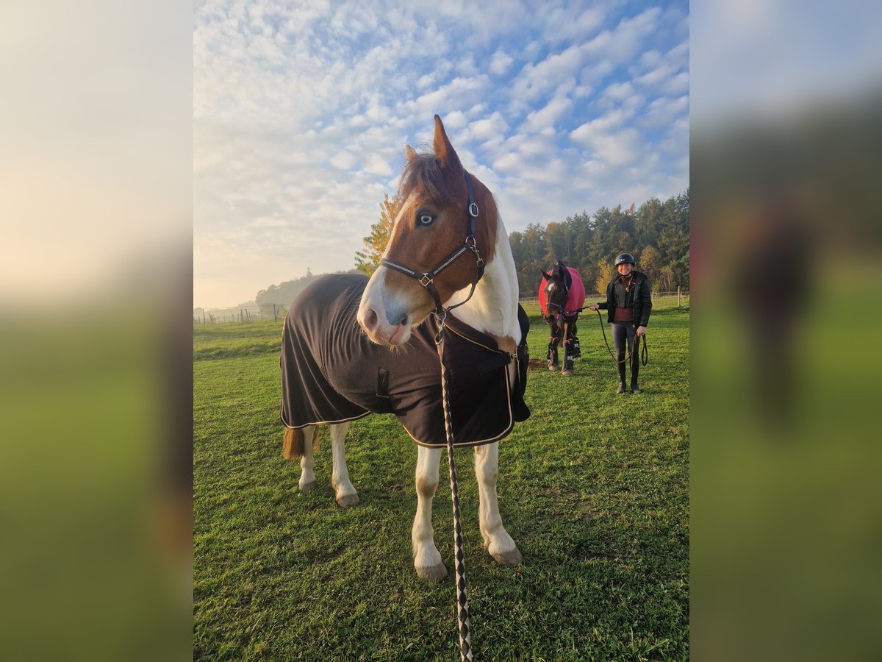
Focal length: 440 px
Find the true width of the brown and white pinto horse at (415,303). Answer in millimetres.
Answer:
693
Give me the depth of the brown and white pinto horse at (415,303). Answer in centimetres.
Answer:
179.3
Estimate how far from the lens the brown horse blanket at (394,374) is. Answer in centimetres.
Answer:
231.8
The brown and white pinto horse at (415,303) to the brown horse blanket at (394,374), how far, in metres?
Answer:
0.640
